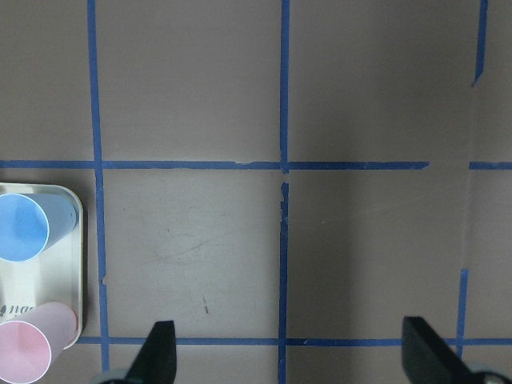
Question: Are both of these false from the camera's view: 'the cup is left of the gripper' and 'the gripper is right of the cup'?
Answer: no

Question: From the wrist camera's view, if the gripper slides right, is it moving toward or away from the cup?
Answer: away from

